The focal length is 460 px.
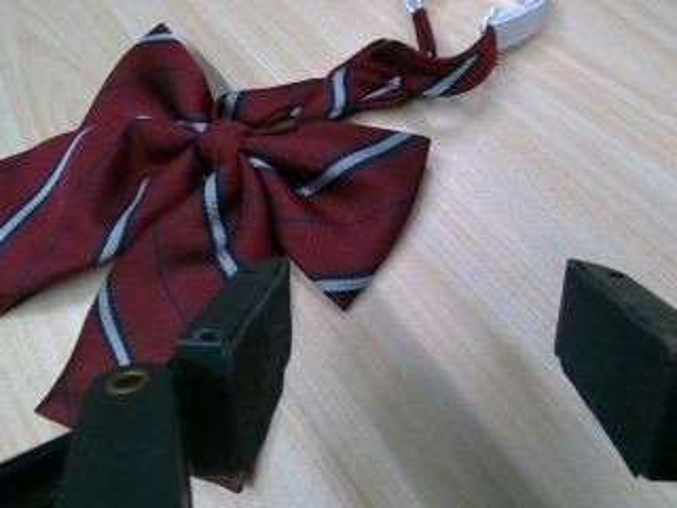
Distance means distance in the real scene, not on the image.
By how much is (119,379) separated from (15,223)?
12.4 cm

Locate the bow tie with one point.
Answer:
(195, 180)

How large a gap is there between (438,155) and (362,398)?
0.082 meters

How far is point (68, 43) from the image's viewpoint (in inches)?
8.25

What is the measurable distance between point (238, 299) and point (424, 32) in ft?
0.429

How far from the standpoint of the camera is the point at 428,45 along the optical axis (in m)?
0.165

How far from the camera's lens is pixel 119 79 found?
0.592 feet

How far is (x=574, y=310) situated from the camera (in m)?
0.087

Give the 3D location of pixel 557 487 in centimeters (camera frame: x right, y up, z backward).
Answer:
(5.4, -5.8, -10.9)

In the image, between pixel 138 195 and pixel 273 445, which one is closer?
pixel 273 445

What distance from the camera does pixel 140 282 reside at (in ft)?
0.482

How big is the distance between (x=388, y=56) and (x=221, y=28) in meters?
0.080

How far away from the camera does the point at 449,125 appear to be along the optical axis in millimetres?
155

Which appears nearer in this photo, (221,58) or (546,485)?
(546,485)

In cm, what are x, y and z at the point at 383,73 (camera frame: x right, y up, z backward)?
(1.7, 6.5, -16.3)

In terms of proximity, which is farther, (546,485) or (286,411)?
(286,411)

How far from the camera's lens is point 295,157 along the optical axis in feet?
0.481

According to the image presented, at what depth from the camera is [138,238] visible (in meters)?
0.152
